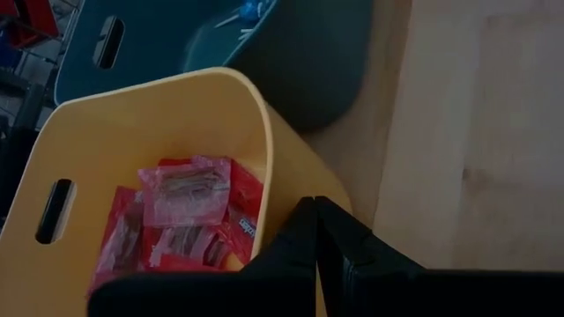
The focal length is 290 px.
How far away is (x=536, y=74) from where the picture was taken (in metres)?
0.157

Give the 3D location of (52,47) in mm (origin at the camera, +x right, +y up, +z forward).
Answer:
(-2805, 1372, 3417)

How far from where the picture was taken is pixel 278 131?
4.23 inches

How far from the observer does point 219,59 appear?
1.076ft

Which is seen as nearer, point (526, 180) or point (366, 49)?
point (526, 180)

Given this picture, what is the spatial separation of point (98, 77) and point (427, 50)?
0.309 metres

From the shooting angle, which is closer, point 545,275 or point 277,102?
point 545,275

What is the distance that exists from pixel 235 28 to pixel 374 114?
0.683ft

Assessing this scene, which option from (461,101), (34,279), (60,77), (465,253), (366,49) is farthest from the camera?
(60,77)

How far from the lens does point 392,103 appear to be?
200 millimetres

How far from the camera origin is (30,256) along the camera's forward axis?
9.79 inches

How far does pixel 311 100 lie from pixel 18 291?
0.946 ft

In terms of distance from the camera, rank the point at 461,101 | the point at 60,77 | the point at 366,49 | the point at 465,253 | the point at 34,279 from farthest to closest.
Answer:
the point at 60,77 → the point at 34,279 → the point at 366,49 → the point at 461,101 → the point at 465,253

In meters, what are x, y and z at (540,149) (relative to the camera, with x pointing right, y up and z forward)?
(0.135, 0.006, 0.148)

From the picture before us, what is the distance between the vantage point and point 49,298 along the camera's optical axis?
254mm

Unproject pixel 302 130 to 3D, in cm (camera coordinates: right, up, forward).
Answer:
(1.5, 2.4, 22.8)

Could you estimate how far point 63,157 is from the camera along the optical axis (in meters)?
0.261

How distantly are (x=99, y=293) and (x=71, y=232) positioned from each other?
0.993 feet

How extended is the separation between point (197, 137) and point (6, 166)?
235.3 centimetres

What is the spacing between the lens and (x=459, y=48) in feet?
0.604

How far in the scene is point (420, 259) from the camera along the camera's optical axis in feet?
0.543

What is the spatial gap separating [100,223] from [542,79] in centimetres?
37.5

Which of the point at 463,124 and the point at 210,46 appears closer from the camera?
the point at 463,124
